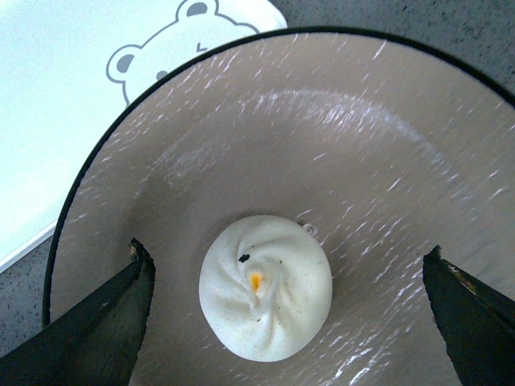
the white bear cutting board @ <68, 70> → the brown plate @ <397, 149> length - 263 mm.
